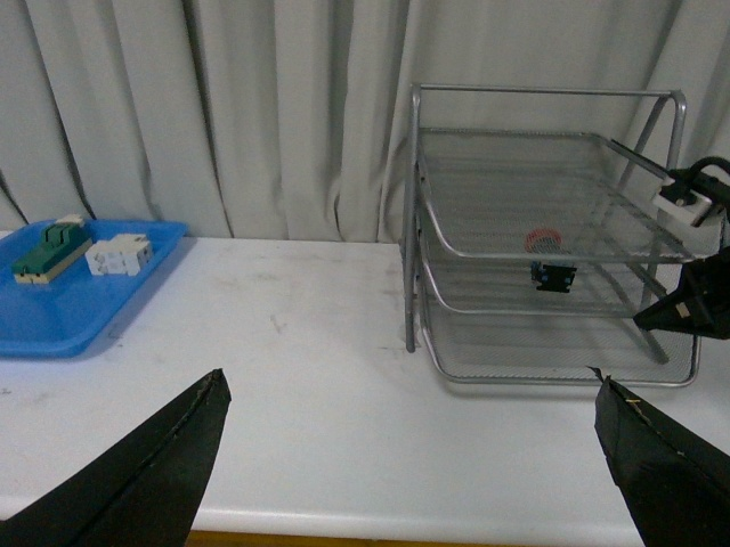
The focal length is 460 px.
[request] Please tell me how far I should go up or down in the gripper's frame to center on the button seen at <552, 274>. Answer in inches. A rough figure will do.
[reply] 7in down
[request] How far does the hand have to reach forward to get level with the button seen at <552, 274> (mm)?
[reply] 360mm
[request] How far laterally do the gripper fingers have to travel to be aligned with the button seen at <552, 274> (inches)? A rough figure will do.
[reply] 8in right
